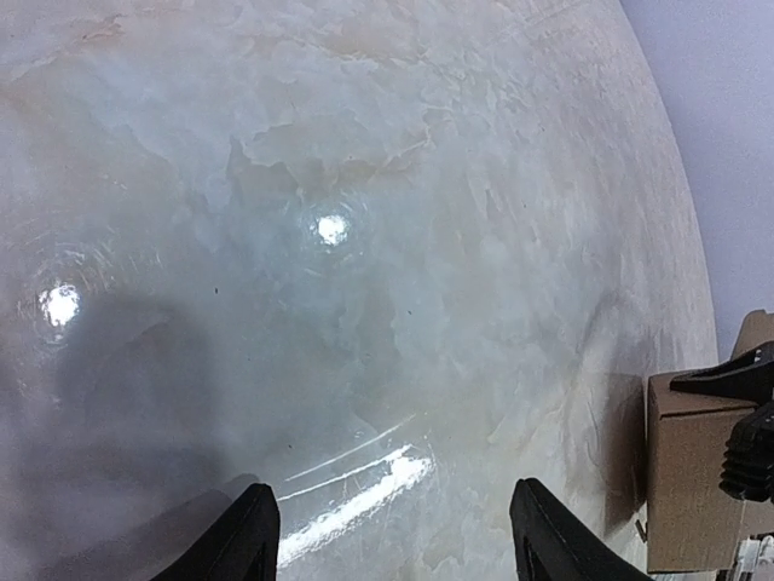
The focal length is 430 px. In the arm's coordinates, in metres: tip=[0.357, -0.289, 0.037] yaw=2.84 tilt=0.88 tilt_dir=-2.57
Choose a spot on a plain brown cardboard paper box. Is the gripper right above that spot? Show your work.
Plain brown cardboard paper box: pixel (697, 525)
Going straight down, the gripper lands at: (331, 479)
Offset right in the image ≈ 0.206 m
Offset up in the image ≈ -0.077 m
Image right, in the arm's axes = (cos(yaw), sin(yaw)) = (cos(2.84), sin(2.84)) = (-0.955, 0.297)
Image up, in the arm's axes = (-sin(yaw), cos(yaw)) = (-0.297, -0.955)
Move = offset right * image right + offset up * image up = 0.206 * (-0.955, 0.297) + (-0.077) * (-0.297, -0.955) = (-0.174, 0.135) m
Goal = tip + move = (0.357, -0.289) + (-0.174, 0.135) = (0.183, -0.154) m
Distance to move = sqrt((-0.174)^2 + 0.135^2) = 0.220 m
Lined up (within 0.02 m)? 0.220 >= 0.02, so no
